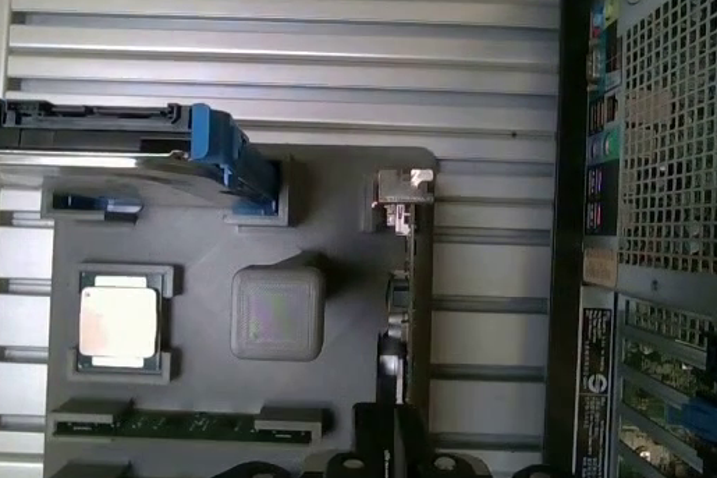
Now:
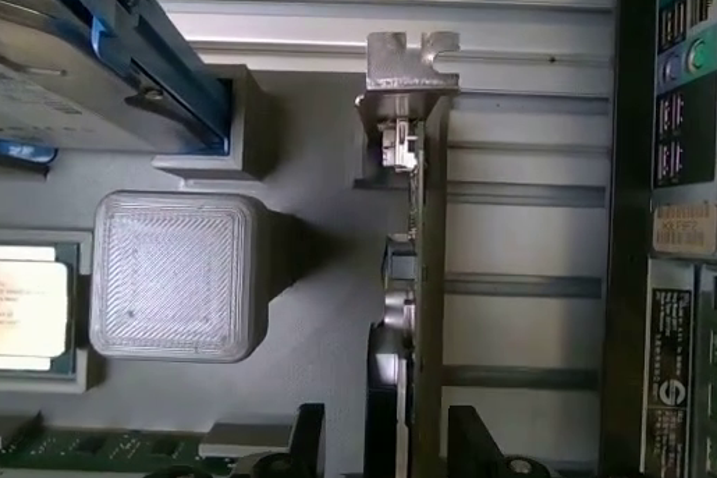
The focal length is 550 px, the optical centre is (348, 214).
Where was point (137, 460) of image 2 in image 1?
[209, 432]
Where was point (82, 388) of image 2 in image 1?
[167, 380]
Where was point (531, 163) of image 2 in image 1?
[497, 213]
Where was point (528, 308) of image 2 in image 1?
[494, 321]
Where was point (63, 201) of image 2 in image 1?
[148, 242]
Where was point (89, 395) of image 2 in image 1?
[171, 385]
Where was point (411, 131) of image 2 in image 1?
[406, 210]
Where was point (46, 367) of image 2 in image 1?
[140, 365]
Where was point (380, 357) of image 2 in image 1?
[385, 357]
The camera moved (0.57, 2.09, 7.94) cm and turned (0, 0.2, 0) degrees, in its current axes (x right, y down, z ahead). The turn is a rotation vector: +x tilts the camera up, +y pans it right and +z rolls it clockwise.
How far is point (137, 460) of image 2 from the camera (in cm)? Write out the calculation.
Match in image 1: (209, 432)
Lens distortion: small
Corrected for the turn = (209, 432) rotated by (0, -0.2, 0) degrees = (207, 432)
Disparity in x = 207 - 137 = 70 px
Pixels from centre = 207 - 348 = -141 px
Depth = (focal length * move right - pixels from centre * move ahead) / disparity = (550 * 0.57 - (-141) * 7.94) / 70 = (313.5 - (-1119.54)) / 70 = 1433.04 / 70 = 20.5 cm
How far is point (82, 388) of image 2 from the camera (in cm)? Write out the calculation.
Match in image 1: (167, 380)
Lens distortion: small
Corrected for the turn = (167, 380) rotated by (0, -0.2, 0) degrees = (165, 380)
Disparity in x = 165 - 82 = 83 px
Pixels from centre = 165 - 348 = -183 px
Depth = (focal length * move right - pixels from centre * move ahead) / disparity = (550 * 0.57 - (-183) * 7.94) / 83 = (313.5 - (-1453.02)) / 83 = 1766.52 / 83 = 21.3 cm
